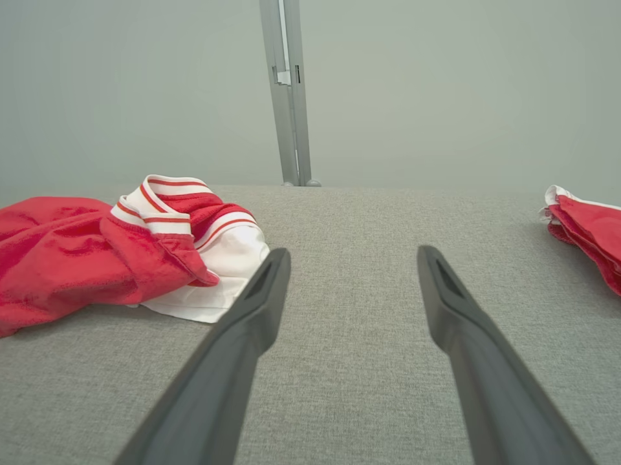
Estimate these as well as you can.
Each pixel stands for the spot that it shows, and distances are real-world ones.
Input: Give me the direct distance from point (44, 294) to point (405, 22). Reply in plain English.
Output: ~68.0 centimetres
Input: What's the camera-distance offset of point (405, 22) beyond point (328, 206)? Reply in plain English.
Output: Roughly 18.8 centimetres.
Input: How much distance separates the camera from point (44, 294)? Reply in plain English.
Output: Around 23.8 centimetres.
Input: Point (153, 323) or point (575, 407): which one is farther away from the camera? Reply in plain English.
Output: My answer is point (153, 323).
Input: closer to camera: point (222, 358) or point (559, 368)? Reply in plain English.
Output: Point (222, 358) is closer.
